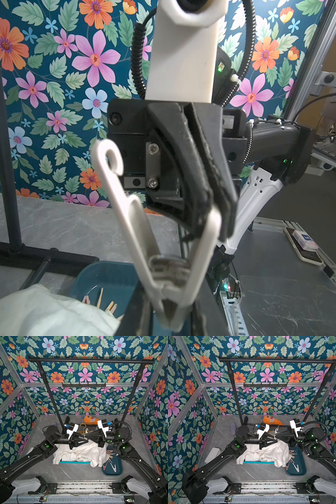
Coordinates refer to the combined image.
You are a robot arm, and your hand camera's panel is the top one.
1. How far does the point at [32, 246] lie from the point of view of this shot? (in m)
0.533 metres
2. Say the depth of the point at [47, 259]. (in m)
0.472 metres
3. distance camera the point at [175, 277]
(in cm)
6.7 centimetres
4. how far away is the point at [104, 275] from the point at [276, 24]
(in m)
0.799 metres
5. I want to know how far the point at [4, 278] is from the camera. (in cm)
44.1 centimetres
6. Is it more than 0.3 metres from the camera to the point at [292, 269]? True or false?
true
